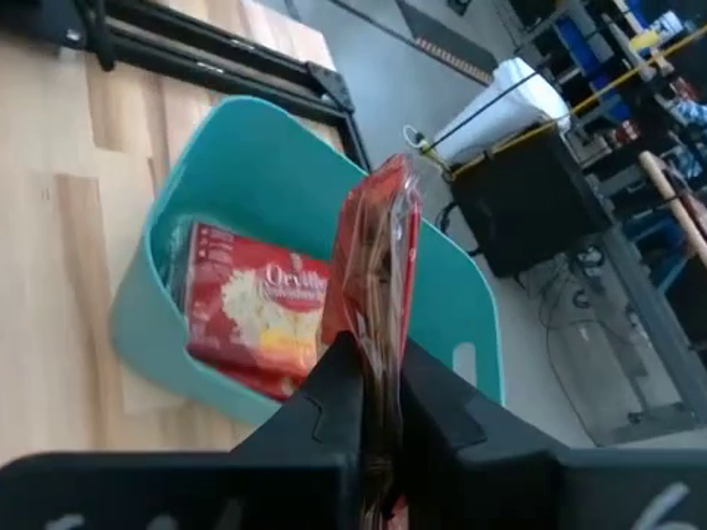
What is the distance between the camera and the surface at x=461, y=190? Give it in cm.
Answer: 241.7 cm
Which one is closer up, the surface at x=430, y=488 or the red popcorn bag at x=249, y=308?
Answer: the surface at x=430, y=488
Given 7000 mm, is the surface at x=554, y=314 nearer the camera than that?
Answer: yes
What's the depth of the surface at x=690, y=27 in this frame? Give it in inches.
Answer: 89.2 in
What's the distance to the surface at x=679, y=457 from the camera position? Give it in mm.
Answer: 36 mm
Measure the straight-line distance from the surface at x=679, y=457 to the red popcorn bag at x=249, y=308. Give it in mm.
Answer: 297 mm
